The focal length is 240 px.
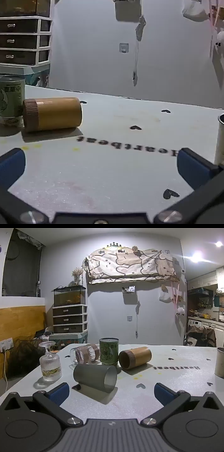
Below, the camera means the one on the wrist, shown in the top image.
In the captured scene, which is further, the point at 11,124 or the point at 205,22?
the point at 205,22

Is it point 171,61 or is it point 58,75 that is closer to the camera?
point 171,61

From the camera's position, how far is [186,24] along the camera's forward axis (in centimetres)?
120.5

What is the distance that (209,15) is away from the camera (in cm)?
115.4

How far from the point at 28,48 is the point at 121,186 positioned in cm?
109.8

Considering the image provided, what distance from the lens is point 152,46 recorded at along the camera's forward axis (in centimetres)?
128.9

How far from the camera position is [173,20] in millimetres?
1214

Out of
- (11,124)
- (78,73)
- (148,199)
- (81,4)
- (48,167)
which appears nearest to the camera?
(148,199)

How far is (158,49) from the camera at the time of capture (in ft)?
4.216

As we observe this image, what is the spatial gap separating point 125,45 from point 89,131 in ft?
3.002

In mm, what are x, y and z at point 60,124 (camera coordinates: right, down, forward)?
(-108, 26, 483)

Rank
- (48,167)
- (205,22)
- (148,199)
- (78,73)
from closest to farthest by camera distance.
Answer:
(148,199) → (48,167) → (205,22) → (78,73)

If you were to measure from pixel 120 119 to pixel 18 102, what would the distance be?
0.254 m

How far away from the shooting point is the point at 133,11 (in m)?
1.247

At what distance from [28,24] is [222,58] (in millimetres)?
1116

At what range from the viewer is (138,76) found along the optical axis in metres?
1.356

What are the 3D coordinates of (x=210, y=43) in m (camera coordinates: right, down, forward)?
(0.559, -0.378, 1.206)

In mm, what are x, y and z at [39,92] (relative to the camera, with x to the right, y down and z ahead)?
(-246, -66, 776)

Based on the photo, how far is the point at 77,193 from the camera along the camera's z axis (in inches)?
12.41

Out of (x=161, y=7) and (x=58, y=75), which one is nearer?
(x=161, y=7)

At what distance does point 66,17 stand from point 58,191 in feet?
4.086

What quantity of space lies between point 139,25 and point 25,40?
651 mm

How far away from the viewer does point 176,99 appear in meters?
1.344
